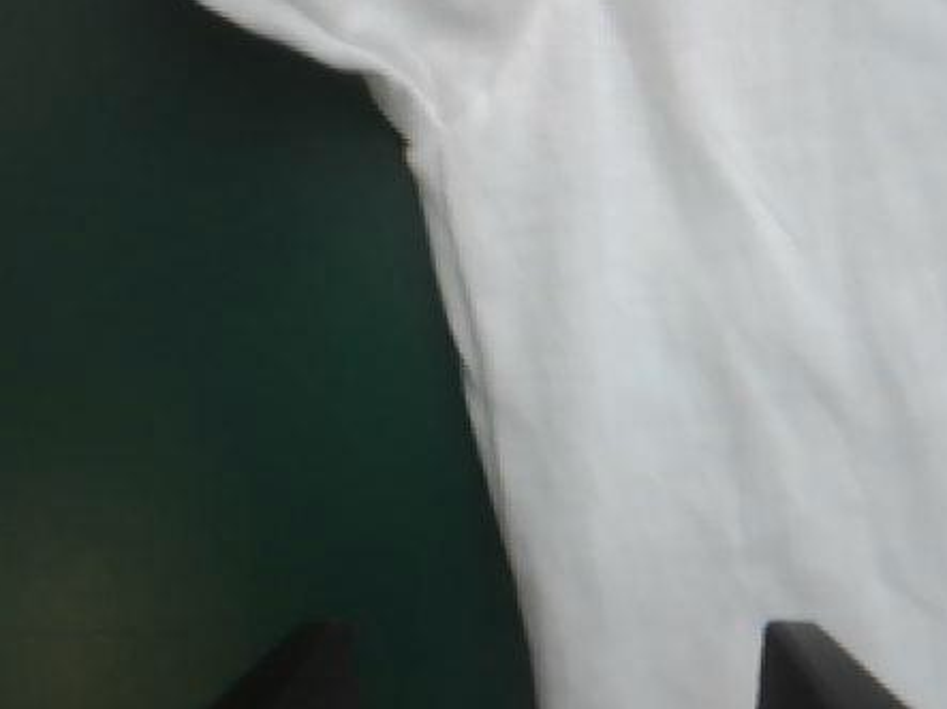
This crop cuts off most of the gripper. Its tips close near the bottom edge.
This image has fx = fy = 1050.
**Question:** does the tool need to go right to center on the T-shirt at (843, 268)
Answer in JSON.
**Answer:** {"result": true}

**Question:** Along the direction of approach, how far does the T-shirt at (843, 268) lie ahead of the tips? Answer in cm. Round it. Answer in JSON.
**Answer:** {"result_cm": 7}

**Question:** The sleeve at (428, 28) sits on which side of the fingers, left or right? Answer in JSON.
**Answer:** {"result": "left"}

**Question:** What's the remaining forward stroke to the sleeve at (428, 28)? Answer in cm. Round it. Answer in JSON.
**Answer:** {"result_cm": 8}

